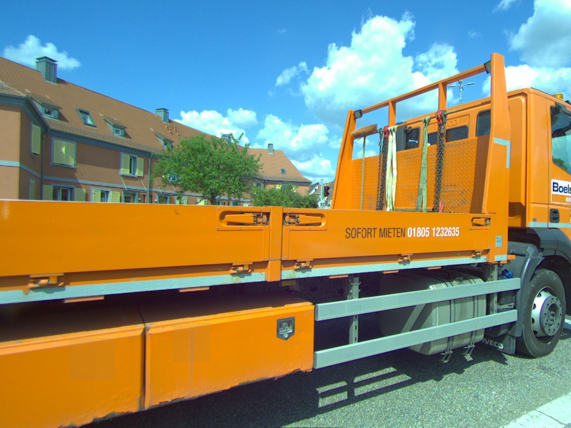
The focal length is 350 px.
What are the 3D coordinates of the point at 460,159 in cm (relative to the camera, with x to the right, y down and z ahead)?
(185, -55, 357)

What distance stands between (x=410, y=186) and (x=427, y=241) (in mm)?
1706

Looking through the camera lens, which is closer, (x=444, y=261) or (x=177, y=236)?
(x=177, y=236)

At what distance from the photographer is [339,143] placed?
5206mm

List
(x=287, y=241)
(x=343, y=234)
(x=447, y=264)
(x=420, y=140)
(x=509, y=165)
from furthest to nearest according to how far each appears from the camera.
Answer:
(x=420, y=140) → (x=509, y=165) → (x=447, y=264) → (x=343, y=234) → (x=287, y=241)

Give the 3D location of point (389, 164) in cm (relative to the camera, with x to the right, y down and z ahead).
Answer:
(136, -61, 448)

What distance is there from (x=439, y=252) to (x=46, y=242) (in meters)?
2.56

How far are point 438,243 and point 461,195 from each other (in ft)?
3.77

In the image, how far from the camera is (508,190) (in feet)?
12.1

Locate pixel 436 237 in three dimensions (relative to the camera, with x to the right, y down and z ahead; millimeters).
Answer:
(1186, 179, 2670)

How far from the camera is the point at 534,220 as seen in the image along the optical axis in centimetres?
372

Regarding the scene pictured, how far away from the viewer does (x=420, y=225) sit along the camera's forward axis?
260cm

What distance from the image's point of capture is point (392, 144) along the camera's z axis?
16.6ft

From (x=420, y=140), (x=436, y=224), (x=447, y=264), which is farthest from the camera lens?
(x=420, y=140)

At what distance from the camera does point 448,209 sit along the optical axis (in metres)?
3.71

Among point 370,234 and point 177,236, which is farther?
point 370,234

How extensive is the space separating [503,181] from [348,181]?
2.13m

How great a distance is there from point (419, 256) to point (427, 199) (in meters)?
1.56

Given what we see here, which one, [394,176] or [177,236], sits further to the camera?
[394,176]

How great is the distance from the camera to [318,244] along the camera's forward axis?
2204 millimetres

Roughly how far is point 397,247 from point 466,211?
4.89 ft

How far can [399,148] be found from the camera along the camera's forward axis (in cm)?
478

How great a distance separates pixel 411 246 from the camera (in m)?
2.59
